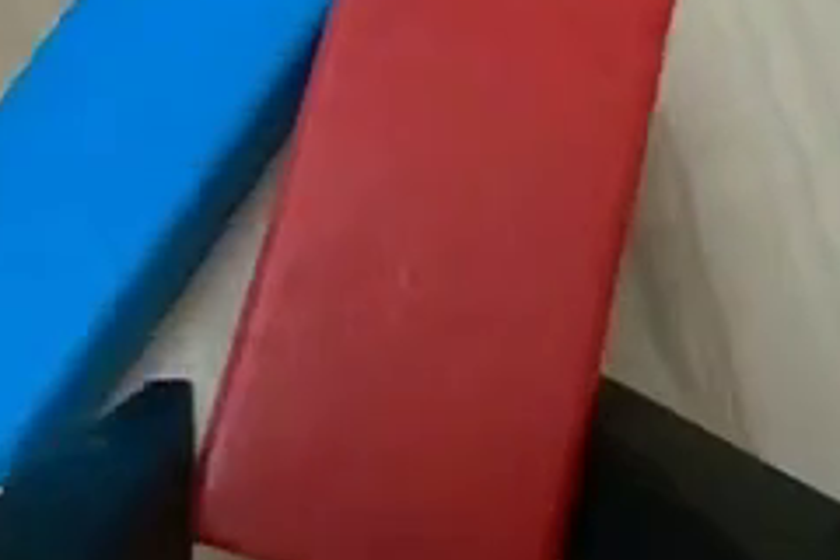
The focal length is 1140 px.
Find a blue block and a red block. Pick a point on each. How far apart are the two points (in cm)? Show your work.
Blue block: at (99, 134), depth ≈ 11.6 cm
Red block: at (432, 257), depth ≈ 9.1 cm
Gap across the image ≈ 3.3 cm
Depth gap = 11.6 - 9.1 = 2.5 cm
Distance = sqrt(gap across the image^2 + depth gap^2) = sqrt(3.3^2 + 2.5^2) = 4.1 cm
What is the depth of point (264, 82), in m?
0.12
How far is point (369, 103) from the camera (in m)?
0.09
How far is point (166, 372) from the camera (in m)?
0.12
